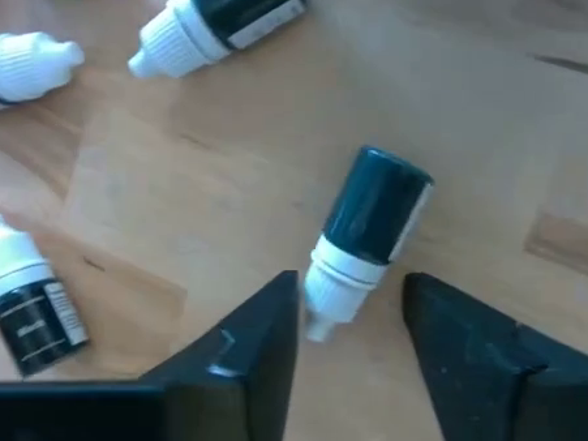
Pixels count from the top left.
How far is pixel [502, 215] from me, looking through this camera (millimetres)?
Pixel [502, 215] sits about 96 mm away.
Depth order question: does pixel [137, 81] come after pixel [352, 273] going away from the camera? Answer yes or no.
yes
What's the distance to pixel [184, 325] from the camera position (millimetres)?
It's about 120 mm away.
Depth of pixel [558, 222] from the viewer (millimetres)?
92 mm or so.
